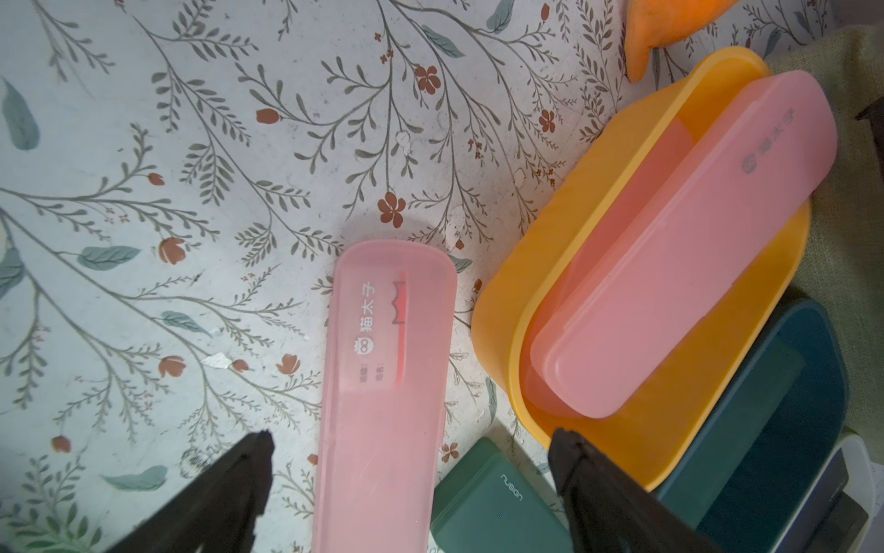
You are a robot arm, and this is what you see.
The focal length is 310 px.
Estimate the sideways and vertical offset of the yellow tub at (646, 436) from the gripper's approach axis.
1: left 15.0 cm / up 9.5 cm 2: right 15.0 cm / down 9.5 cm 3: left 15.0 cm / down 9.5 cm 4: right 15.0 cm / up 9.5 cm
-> 2
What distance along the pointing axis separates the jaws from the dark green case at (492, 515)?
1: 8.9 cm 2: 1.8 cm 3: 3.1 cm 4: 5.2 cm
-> 4
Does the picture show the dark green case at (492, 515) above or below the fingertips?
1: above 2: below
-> 2
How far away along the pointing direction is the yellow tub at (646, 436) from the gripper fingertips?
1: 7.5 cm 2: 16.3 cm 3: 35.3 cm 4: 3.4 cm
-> 1
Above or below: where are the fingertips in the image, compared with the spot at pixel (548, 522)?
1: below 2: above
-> 2
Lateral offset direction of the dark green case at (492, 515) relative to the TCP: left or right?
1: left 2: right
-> 2
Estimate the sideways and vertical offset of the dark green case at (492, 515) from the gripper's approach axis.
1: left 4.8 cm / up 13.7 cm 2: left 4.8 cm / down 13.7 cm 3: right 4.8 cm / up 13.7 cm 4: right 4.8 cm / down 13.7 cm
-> 4
